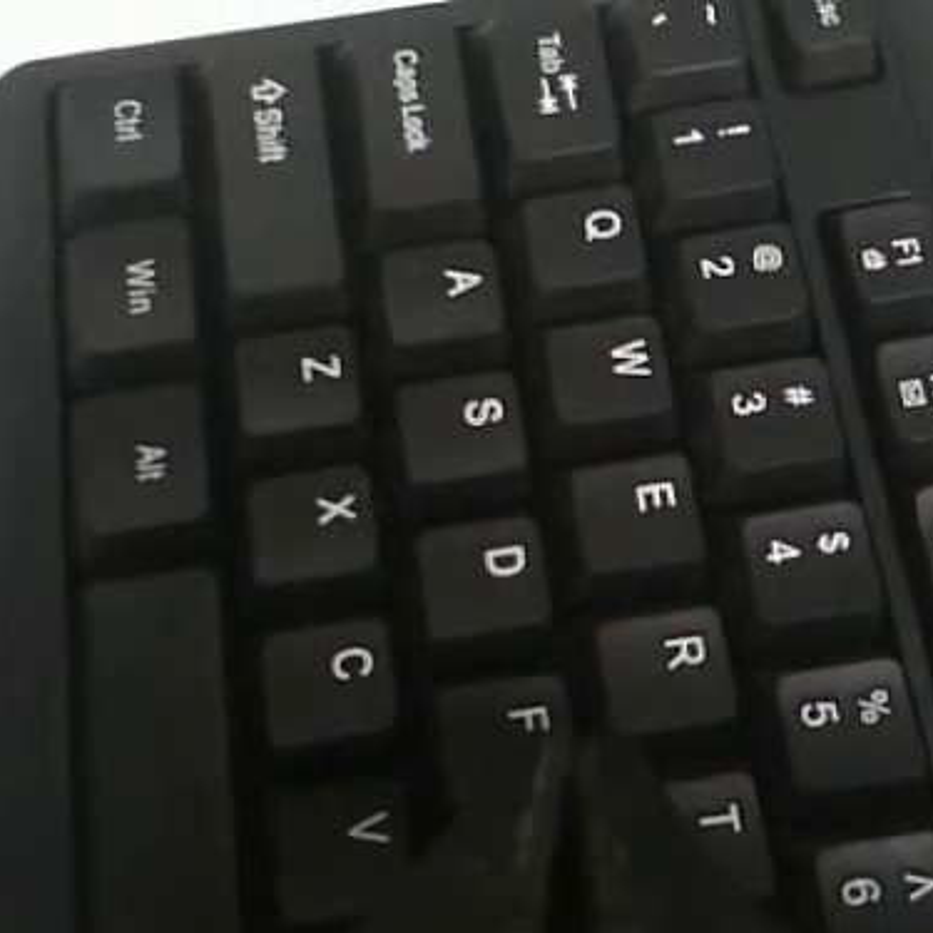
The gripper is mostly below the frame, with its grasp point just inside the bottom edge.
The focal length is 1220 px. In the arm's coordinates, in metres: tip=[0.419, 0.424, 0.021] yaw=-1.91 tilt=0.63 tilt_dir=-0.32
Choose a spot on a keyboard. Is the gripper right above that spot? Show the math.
Keyboard: pixel (561, 366)
Where the gripper would land: (563, 891)
Error right in the picture ≈ -0.001 m
Error up in the picture ≈ 0.062 m
Picture right, in the arm's axes = (cos(yaw), sin(yaw)) = (cos(-1.91), sin(-1.91)) = (-0.333, -0.943)
Picture up, in the arm's axes = (-sin(yaw), cos(yaw)) = (0.943, -0.333)
Move = error right × picture right + error up × picture up = -0.001 × (-0.333, -0.943) + 0.062 × (0.943, -0.333) = (0.059, -0.020) m
Goal = tip + move = (0.419, 0.424) + (0.059, -0.020) = (0.478, 0.404) m
Length of the move = √(0.059² + (-0.020)²) = 0.062 m
Lined up (within 0.02 m)? 0.062 ≥ 0.02, so no
